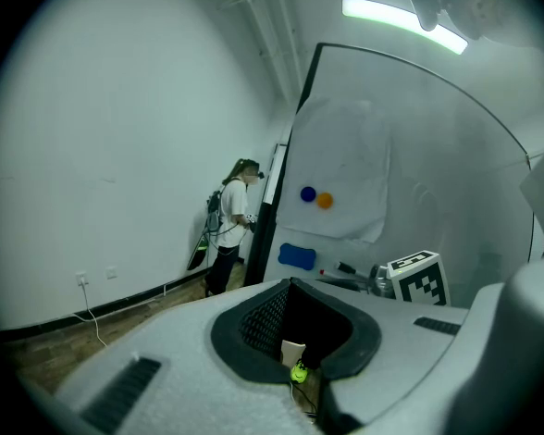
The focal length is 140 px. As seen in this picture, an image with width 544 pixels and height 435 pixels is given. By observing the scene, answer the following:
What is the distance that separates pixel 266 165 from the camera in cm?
221.9

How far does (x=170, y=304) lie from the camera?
1183 millimetres

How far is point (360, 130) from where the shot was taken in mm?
224

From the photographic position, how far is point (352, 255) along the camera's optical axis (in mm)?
239

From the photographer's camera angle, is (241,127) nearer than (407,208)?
No

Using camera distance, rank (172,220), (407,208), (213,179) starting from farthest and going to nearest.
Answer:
(213,179), (172,220), (407,208)

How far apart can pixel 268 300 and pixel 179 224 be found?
1.53 metres

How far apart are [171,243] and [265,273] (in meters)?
1.39

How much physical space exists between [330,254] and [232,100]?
1965mm

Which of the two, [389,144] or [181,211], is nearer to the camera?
[389,144]

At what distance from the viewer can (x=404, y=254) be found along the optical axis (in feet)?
0.68

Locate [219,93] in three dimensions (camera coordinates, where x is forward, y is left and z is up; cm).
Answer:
(119.8, 61.1, 136.0)

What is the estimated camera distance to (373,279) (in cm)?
16.2

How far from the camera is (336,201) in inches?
9.79

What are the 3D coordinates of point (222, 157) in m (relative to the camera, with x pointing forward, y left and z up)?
(1.559, 0.602, 0.709)

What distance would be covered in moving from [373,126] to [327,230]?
24.1 centimetres

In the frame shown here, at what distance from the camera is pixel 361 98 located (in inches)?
9.00

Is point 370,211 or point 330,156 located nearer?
point 370,211

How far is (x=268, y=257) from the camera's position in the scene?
289 mm

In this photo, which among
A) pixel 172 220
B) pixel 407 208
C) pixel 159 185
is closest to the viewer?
pixel 407 208

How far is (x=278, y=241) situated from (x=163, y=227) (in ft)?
4.38

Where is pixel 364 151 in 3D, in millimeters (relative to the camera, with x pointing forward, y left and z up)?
(228, -182, 132)

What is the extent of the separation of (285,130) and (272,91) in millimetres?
761
